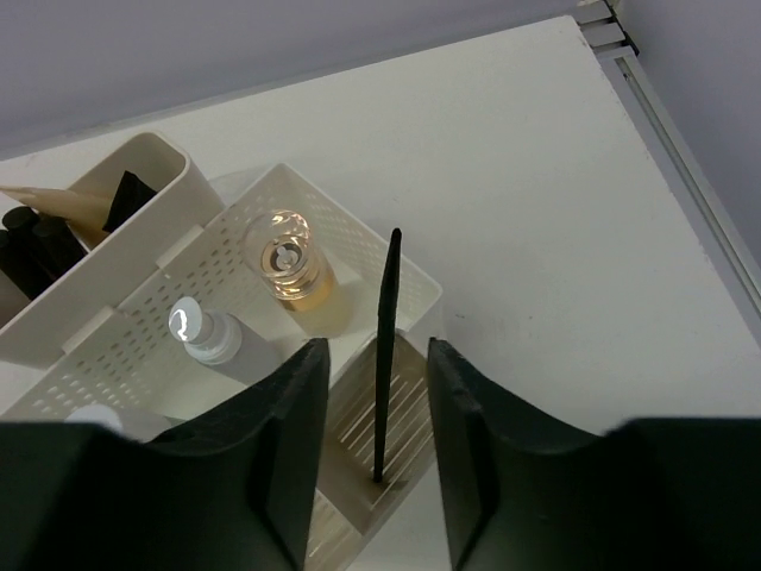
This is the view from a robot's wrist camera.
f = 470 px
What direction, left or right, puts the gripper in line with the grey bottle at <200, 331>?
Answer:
That's left.
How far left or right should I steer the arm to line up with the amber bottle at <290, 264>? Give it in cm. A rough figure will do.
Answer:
Roughly 4 centimeters left.
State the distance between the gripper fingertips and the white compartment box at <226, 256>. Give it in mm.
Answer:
157 millimeters from the fingertips.
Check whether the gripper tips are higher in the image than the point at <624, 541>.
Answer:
Yes.
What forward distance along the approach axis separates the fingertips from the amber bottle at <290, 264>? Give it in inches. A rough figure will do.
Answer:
Something like 3 inches.
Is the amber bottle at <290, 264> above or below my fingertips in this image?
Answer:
In the image, the amber bottle at <290, 264> is above the fingertips.
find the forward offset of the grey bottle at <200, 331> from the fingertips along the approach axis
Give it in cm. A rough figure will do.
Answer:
Close to 4 centimeters.
